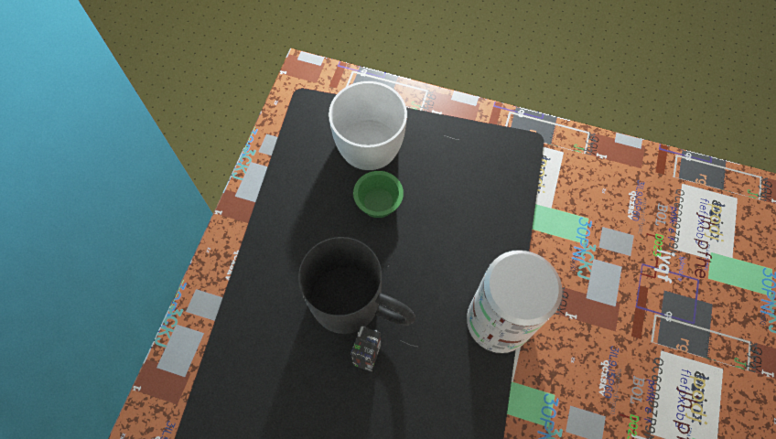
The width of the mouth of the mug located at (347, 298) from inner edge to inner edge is 0.074 m.
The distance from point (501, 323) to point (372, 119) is 0.307 m.
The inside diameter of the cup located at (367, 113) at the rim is 0.078 m.
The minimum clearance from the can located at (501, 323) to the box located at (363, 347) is 0.090 m.
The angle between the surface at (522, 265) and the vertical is 90 degrees.
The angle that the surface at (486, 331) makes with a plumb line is 0 degrees.
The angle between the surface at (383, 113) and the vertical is 11 degrees.
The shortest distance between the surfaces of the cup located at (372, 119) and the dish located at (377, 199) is 0.008 m.
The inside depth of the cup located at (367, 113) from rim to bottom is 0.063 m.
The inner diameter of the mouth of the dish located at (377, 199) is 0.045 m.
